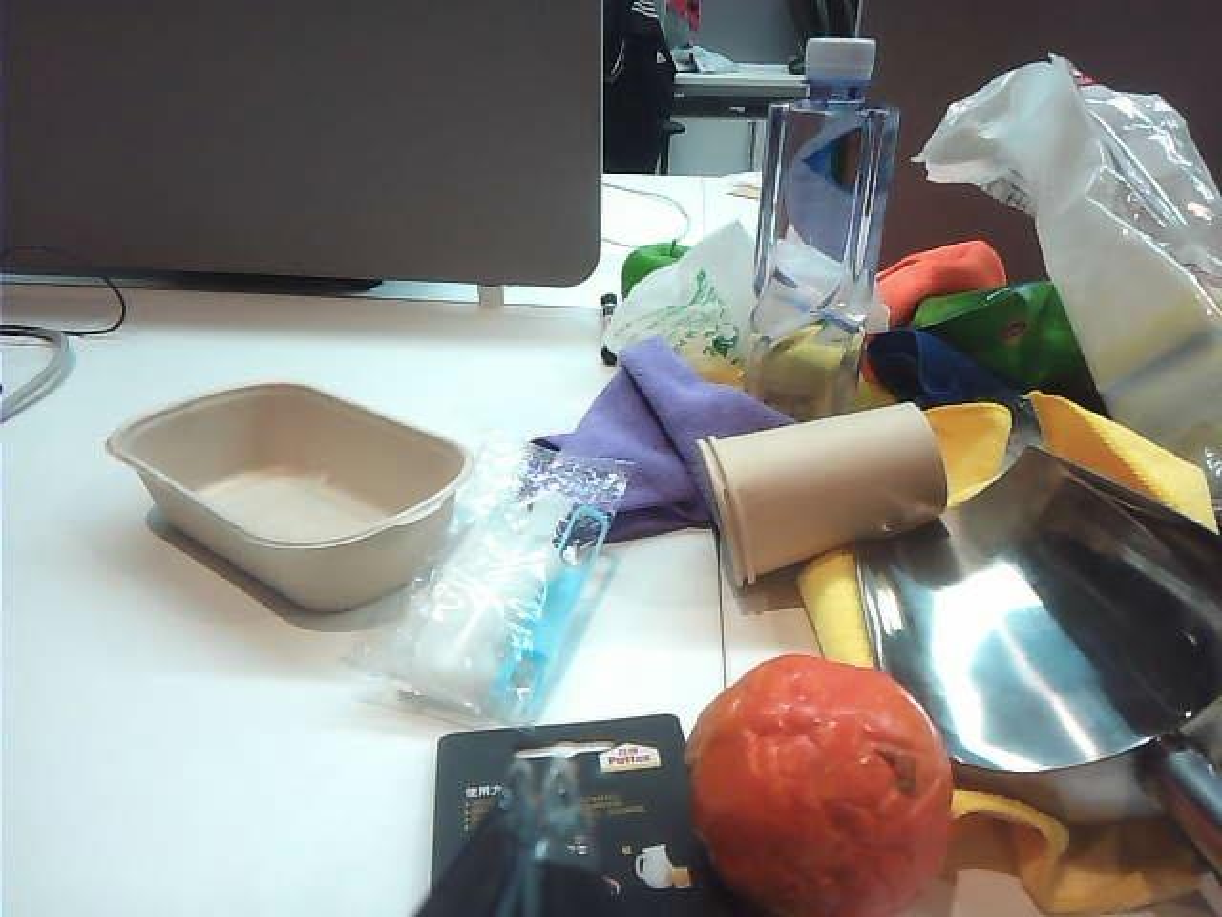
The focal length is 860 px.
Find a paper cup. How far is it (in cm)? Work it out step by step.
Location: (799, 491)
Opposite edges: (714, 514), (940, 457)
Span in the image = √((940 − 714)² + (514 − 457)²) = 233 px
Physical span ≈ 10.1 cm
Depth = focal length × physical span ÷ span in the image = 860 × 10.1 ÷ 233 = 37.3 cm
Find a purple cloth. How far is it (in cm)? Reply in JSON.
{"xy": [646, 421], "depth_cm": 47.2}
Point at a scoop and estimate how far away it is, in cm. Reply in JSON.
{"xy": [1045, 616], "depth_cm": 32.0}
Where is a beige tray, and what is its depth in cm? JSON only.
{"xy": [319, 495], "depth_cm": 47.1}
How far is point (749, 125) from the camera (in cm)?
321.1
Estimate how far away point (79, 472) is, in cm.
49.3
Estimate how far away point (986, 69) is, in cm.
65.7
